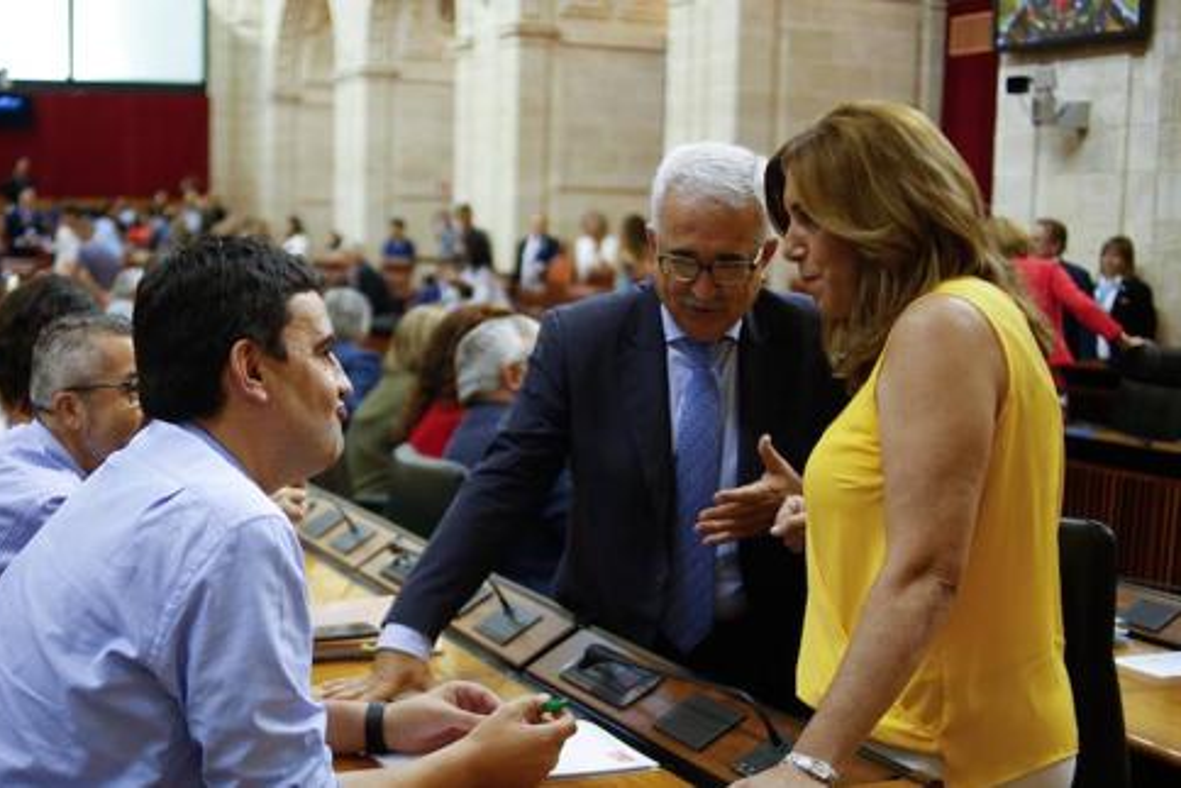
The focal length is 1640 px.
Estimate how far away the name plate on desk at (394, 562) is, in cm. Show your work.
Edge pixels: (405, 539), (376, 585)
Real span ~ 11.5 cm
Apparent span = sqrt((405 - 376)**2 + (585 - 539)**2) = 54 px
Depth = focal length * real span / apparent span = 1640 * 11.5 / 54 = 349.3 cm
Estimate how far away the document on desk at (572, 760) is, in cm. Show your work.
Edge pixels: (378, 764), (628, 744)
Real span ~ 32.8 cm
Apparent span = sqrt((628 - 378)**2 + (764 - 744)**2) = 251 px
Depth = focal length * real span / apparent span = 1640 * 32.8 / 251 = 214.3 cm
